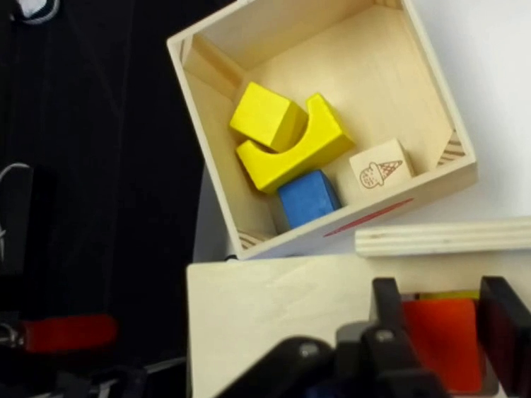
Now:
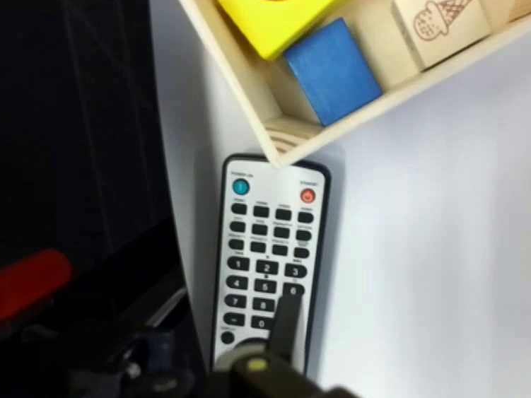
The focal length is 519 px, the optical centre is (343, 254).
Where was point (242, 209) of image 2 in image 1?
hidden
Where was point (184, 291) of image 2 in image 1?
[183, 359]
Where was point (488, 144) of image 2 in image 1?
hidden
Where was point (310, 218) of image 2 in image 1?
hidden
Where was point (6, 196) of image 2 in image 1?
[127, 303]
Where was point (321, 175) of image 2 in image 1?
hidden
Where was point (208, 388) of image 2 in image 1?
on the gripper
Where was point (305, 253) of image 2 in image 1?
hidden
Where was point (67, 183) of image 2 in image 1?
[176, 299]
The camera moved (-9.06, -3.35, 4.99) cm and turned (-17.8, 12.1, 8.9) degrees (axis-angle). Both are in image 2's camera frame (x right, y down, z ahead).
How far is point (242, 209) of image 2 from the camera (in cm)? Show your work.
Match in image 1: hidden, so can't triangulate
Depth: about 24.2 cm
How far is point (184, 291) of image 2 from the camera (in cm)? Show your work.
Match in image 1: (183, 359)
Lens distortion: small
With the camera's turn undone = (183, 359) rotated by (17.8, -12.1, -8.9) degrees = (65, 232)
Parallax in x = 65 - 184 = -119 px
Pixels from centre = 65 - 343 = -278 px
Depth = (focal length * move right - pixels from centre * move ahead) / parallax = (519 * (-9.06) - (-278) * 4.99) / (-119) = (-4702.14 - (-1387.22)) / (-119) = -3314.92 / (-119) = 27.9 cm
